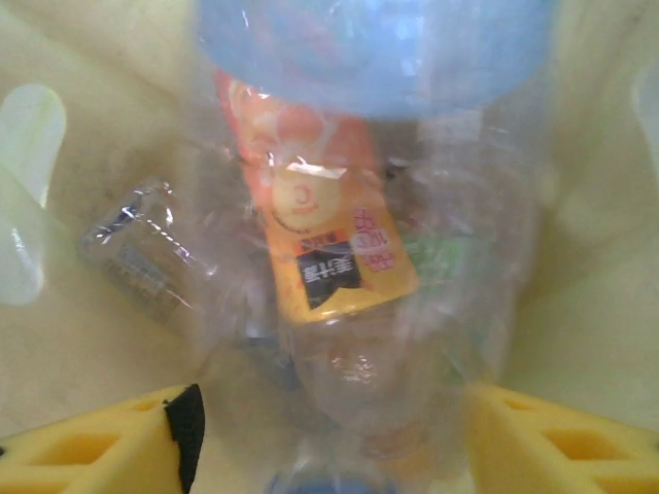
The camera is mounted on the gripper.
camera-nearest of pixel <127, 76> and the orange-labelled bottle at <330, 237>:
orange-labelled bottle at <330, 237>
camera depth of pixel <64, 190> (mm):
173
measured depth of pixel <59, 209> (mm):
171
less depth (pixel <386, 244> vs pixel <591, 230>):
pixel <386, 244>
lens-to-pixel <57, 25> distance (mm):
155
